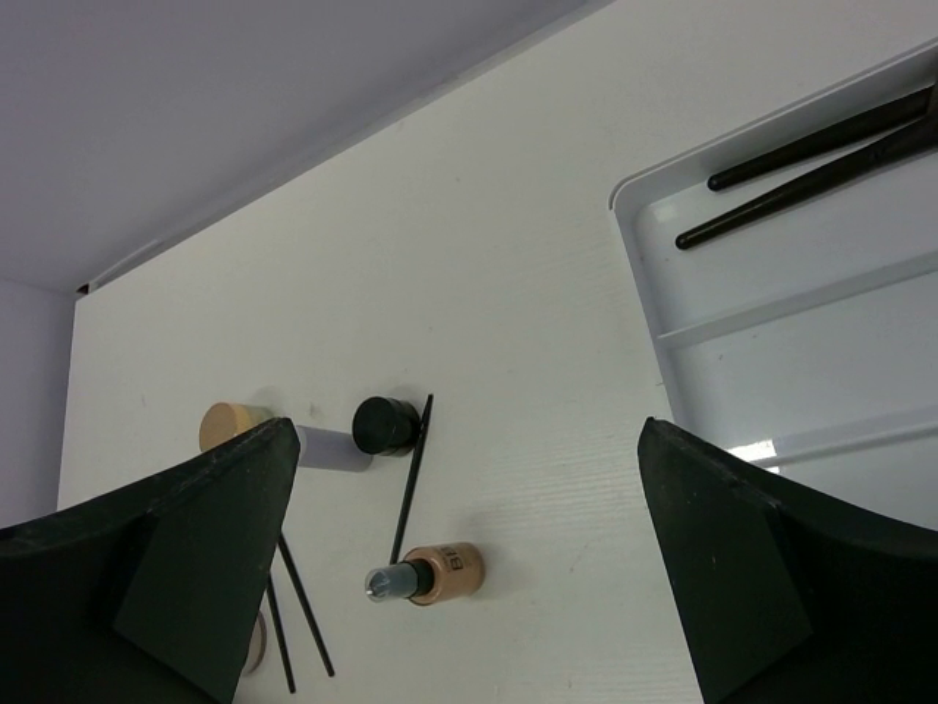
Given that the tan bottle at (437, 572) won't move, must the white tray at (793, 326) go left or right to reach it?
left
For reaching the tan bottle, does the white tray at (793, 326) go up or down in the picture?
down
